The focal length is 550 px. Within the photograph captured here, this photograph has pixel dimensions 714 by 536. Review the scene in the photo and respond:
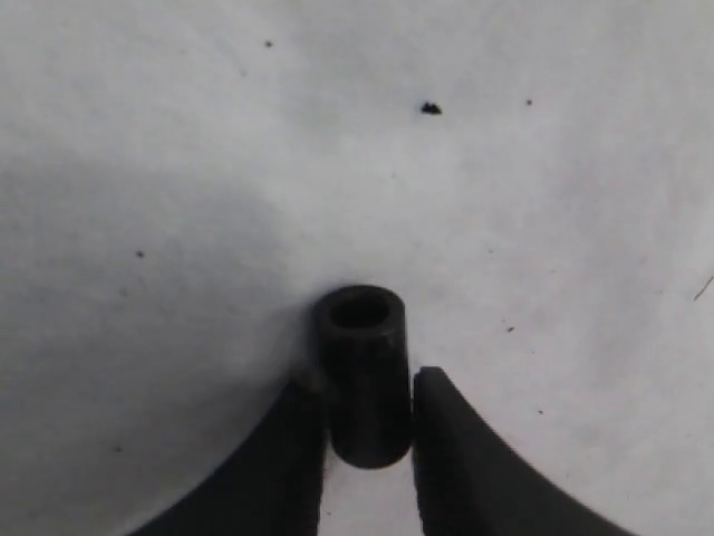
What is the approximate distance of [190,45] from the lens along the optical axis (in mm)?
78

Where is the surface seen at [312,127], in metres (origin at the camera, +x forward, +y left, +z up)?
(0.091, 0.008, 0.019)

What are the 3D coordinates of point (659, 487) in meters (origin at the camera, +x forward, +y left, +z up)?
(0.233, -0.126, -0.103)

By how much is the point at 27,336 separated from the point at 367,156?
0.06 metres

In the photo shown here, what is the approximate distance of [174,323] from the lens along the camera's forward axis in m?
0.10

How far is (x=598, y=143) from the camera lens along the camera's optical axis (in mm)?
124

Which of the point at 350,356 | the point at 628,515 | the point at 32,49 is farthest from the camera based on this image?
the point at 628,515

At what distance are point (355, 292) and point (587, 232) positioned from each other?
6.7 centimetres

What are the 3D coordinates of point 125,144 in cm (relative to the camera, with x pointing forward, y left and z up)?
(7.9, 3.4, 1.4)

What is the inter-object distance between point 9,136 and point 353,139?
0.167 ft

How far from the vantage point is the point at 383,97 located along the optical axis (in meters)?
0.10

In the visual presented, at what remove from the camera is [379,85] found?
9.3 centimetres

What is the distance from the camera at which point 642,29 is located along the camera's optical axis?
116mm

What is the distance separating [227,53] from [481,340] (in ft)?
0.29

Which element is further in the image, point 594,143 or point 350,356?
point 594,143

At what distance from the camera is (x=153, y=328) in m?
0.09

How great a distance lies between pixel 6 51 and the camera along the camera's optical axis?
0.232 feet

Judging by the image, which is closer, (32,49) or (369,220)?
(32,49)

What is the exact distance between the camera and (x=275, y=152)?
9.0 cm

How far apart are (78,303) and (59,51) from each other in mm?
38

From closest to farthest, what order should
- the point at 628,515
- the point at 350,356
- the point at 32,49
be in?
the point at 32,49, the point at 350,356, the point at 628,515

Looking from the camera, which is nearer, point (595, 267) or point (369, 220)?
point (369, 220)

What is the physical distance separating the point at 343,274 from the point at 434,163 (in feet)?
0.09
